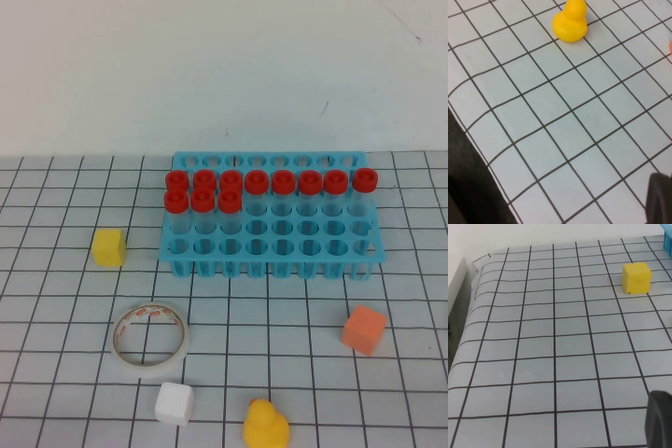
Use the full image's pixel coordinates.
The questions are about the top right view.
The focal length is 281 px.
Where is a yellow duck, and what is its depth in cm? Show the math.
Position in the image: (570, 22)
Edge pixels: (552, 21), (586, 21)
Span in the image = 586 - 552 = 34 px
Actual span ~ 4.4 cm
Depth = focal length * actual span / span in the image = 281 * 4.4 / 34 = 36.4 cm
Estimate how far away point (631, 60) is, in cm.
37.6
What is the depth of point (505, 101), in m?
0.330
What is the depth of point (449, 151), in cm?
118.2
